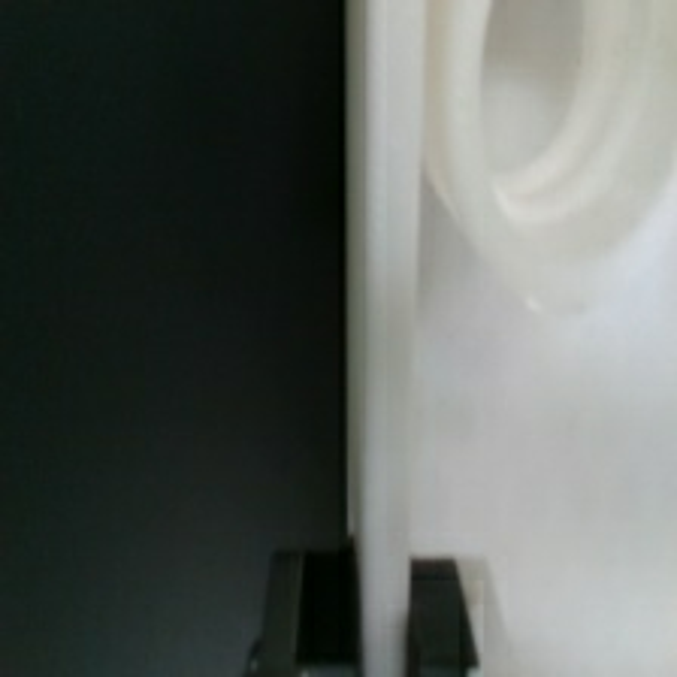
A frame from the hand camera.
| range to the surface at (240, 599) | 0.13 meters |
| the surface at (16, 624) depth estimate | 0.13 meters |
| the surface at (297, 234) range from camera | 0.11 meters |
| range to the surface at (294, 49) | 0.10 meters |
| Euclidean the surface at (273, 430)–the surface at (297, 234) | 0.03 meters |
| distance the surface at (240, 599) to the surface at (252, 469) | 0.02 meters |
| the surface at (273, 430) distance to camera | 0.12 meters |
